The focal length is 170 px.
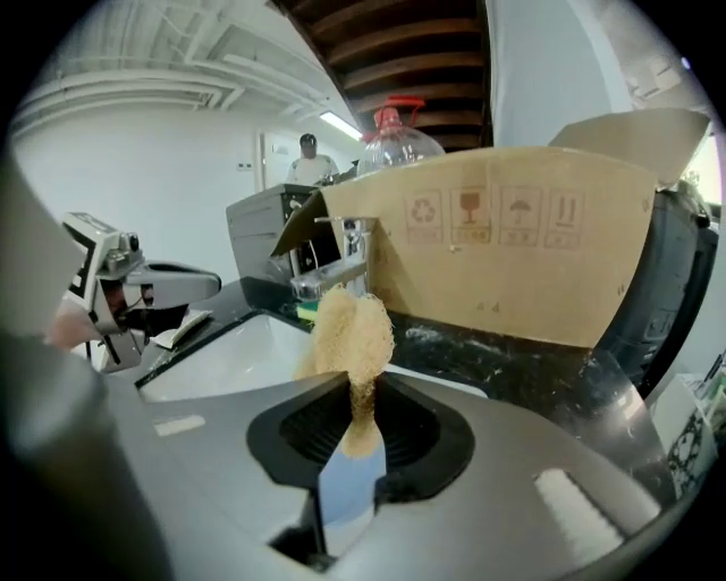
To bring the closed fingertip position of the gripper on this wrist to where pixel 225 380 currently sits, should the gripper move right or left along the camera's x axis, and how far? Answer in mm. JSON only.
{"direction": "left", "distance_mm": 261}

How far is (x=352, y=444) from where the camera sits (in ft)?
0.316

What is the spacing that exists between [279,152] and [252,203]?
2.240m

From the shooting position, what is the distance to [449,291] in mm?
249

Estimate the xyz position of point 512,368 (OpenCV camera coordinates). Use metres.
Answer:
(0.199, 0.109, 0.179)

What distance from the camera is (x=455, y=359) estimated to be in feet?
0.690

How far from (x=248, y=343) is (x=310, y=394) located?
0.336 m

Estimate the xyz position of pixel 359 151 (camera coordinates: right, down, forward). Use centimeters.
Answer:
(-13.4, -284.6, 302.3)

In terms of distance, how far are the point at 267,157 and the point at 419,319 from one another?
278.2 cm

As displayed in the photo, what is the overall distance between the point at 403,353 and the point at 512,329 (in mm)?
183

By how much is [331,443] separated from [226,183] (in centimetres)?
253.9

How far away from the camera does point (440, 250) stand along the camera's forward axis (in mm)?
226

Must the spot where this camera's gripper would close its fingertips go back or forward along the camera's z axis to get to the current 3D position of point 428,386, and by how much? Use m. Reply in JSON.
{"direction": "back", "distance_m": 0.027}

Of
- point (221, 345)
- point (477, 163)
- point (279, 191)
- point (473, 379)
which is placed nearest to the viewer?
point (477, 163)

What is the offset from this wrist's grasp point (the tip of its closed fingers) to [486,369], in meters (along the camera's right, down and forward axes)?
(0.166, 0.054, 0.080)

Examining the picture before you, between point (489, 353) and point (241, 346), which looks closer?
point (489, 353)

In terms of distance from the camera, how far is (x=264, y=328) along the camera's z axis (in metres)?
0.349

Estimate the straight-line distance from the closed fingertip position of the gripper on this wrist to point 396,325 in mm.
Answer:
189

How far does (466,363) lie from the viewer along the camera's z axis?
7.90 inches

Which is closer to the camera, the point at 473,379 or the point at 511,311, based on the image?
the point at 473,379

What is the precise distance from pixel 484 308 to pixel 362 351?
22.9 centimetres

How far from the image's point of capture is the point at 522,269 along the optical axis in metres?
0.177

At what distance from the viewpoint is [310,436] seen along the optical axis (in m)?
0.063

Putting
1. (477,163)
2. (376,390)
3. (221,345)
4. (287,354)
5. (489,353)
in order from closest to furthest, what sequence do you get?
(376,390) → (477,163) → (489,353) → (221,345) → (287,354)

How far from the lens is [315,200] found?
1.096 ft

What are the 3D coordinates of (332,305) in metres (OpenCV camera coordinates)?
(-0.023, 0.012, 0.119)

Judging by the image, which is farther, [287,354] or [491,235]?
[287,354]
